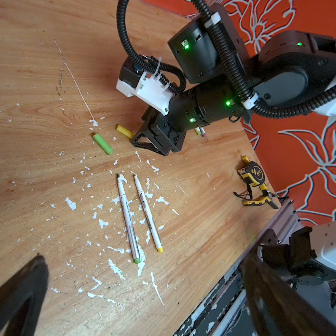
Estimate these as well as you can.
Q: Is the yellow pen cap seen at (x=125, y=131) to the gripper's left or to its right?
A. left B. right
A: A.
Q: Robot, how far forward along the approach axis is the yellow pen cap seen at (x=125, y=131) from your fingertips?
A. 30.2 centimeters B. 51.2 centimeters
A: A.
